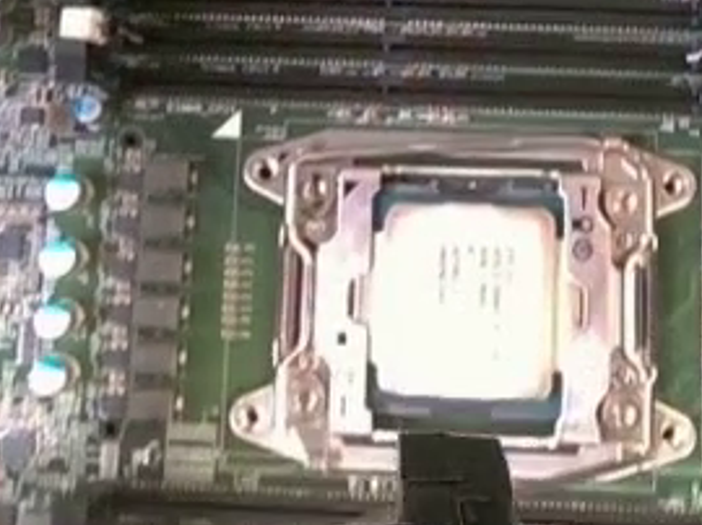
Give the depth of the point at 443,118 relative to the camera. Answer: approx. 0.235 meters
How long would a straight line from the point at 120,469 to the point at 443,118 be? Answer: approx. 0.108 meters
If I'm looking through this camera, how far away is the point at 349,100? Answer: approx. 0.235 meters
